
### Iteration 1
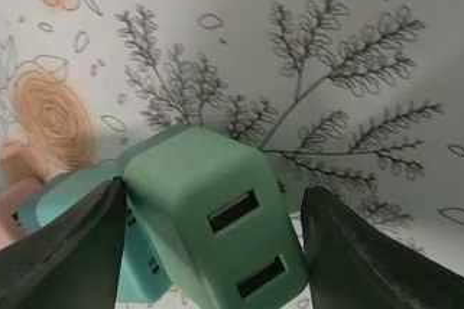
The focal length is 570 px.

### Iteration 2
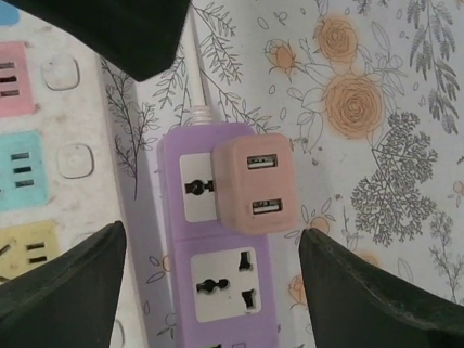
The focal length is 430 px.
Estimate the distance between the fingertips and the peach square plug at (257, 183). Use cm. ~3.3 cm
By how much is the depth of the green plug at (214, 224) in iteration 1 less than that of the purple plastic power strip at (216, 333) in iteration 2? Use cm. 8.5 cm
